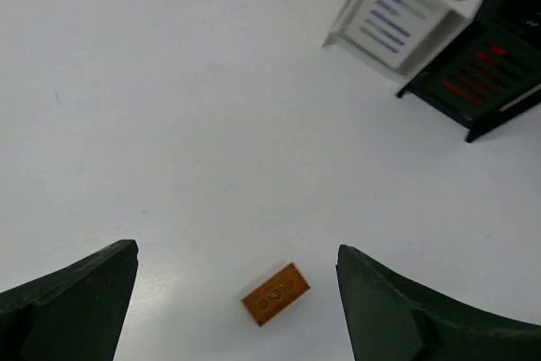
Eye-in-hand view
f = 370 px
The small orange-brown plastic brick lies roughly 0.225m from the fingertips.
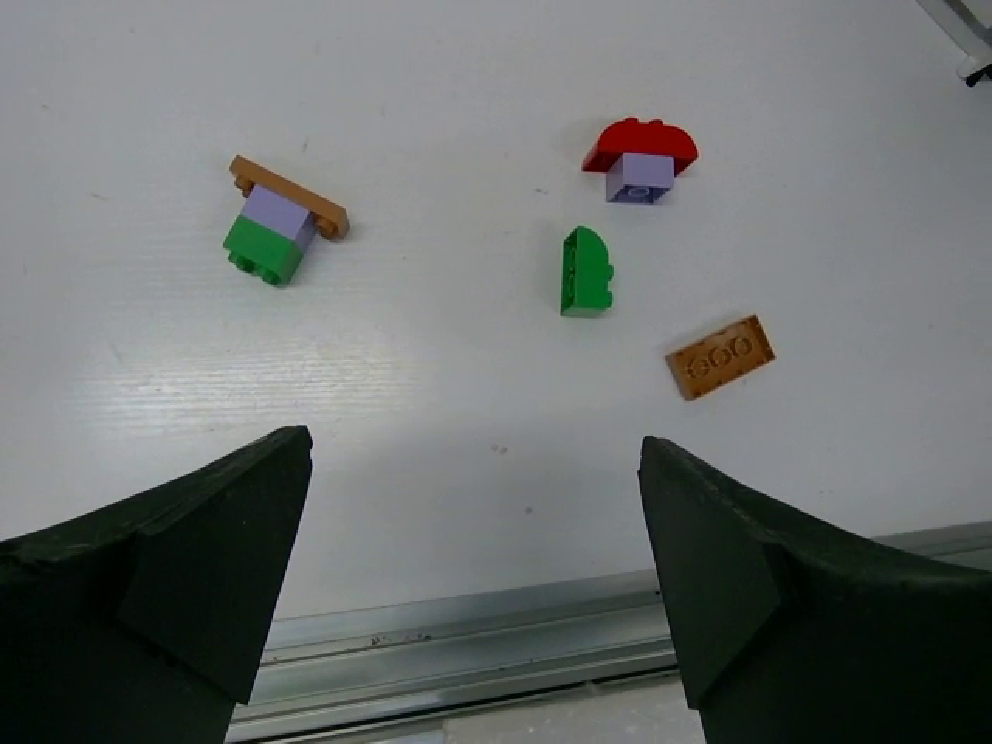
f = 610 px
The green brick lies roughly 0.218m from the fingertips.
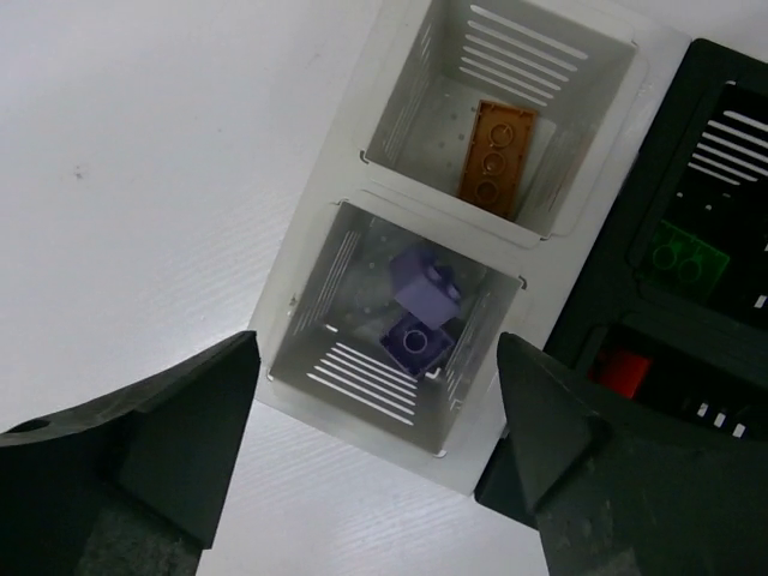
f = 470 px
The white container at (342, 203) lies roughly 0.058m from the fingertips.
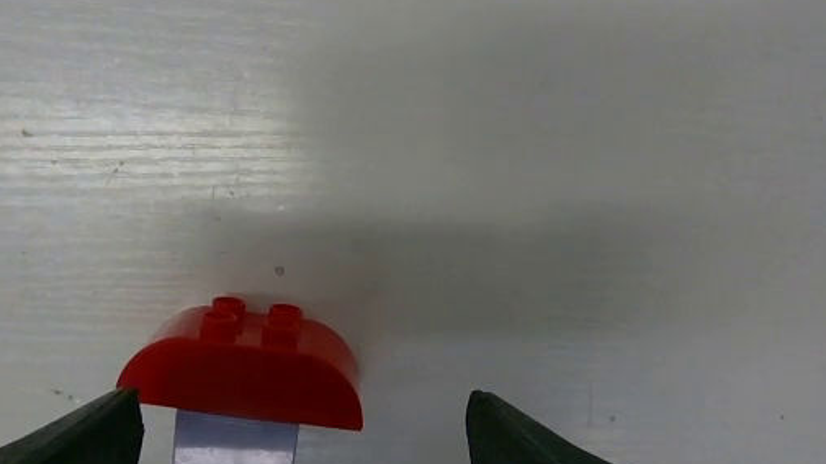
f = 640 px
The red brick lies roughly 0.020m from the fingertips.
